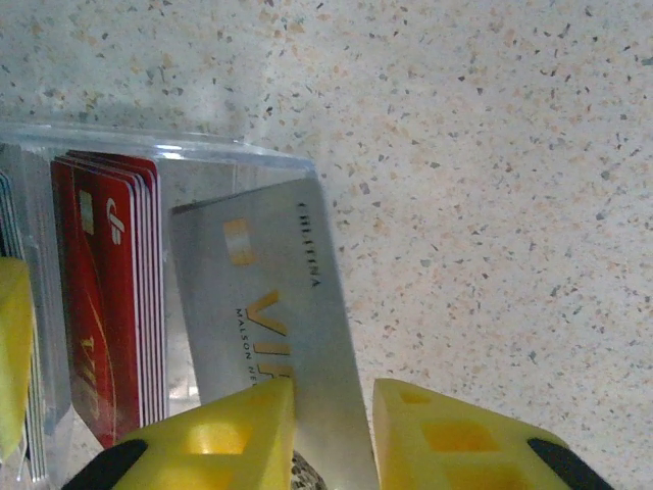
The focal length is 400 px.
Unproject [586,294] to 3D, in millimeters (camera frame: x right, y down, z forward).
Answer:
(116, 20, 178)

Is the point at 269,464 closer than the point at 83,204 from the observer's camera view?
Yes

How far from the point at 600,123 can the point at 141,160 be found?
6.59 inches

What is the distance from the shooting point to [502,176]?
15.8cm

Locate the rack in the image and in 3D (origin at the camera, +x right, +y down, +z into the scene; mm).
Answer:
[205,153], at (-43, -34, 141)

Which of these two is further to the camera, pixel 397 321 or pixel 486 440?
pixel 397 321

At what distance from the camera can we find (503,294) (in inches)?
6.80

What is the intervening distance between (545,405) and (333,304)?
6.43 inches

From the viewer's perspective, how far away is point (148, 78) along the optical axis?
133mm

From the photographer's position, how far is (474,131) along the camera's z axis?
0.498ft

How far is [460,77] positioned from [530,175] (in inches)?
1.91

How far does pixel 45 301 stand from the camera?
10.8cm

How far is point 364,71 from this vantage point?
0.14 meters

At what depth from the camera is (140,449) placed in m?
0.06

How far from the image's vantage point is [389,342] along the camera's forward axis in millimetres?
172

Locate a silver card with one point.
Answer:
(265, 276)

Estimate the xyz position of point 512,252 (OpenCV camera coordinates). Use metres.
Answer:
(0.078, 0.001, 0.168)

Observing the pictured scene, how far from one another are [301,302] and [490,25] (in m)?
0.12

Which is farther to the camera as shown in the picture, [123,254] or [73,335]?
[73,335]
